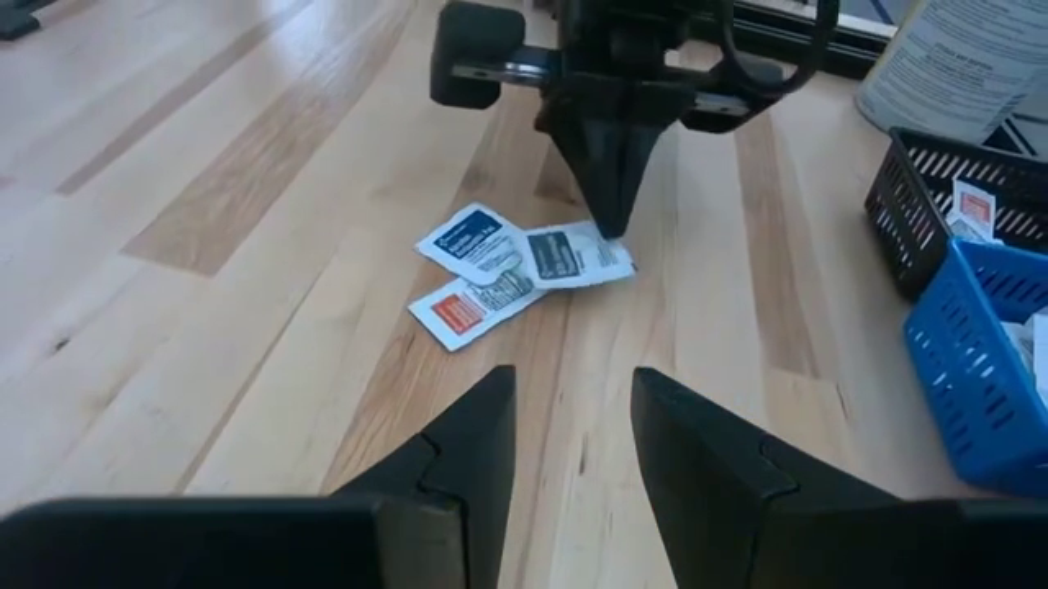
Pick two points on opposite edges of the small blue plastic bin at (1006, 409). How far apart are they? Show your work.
True span ≈ 11.3 cm
Opposite edges: (975, 244), (975, 485)
Span in pixels = 485 − 244 = 241 px
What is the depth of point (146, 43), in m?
0.359
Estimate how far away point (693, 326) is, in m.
0.271
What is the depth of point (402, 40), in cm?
41.6
